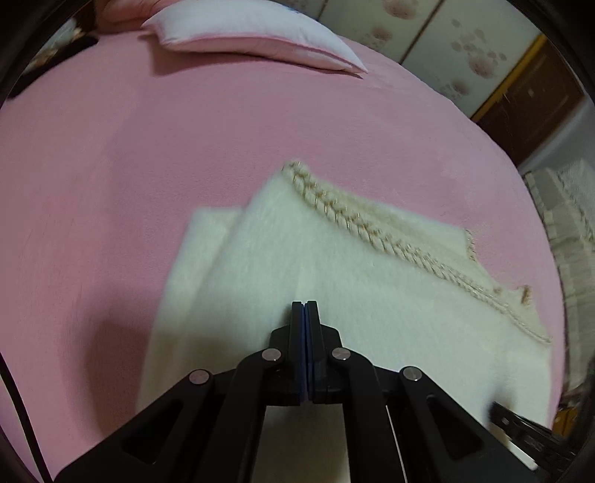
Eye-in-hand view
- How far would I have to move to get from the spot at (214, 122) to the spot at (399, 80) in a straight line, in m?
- 0.603 metres
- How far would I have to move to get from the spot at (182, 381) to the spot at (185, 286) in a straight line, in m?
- 0.054 metres
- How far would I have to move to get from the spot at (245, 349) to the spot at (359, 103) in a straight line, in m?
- 0.301 metres
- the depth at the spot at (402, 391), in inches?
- 2.4 inches
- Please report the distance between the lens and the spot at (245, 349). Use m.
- 0.103 metres
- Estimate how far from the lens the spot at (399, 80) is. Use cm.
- 45.6 centimetres
